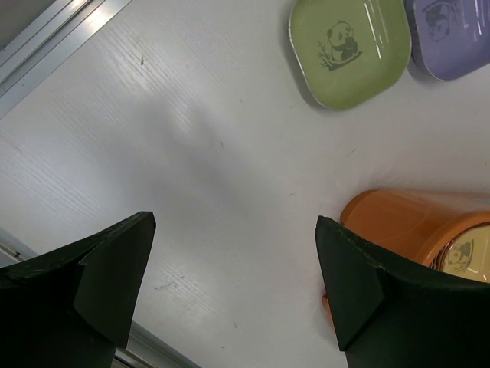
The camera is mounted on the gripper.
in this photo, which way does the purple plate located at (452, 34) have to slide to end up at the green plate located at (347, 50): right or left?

left

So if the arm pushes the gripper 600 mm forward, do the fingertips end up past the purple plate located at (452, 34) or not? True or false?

true

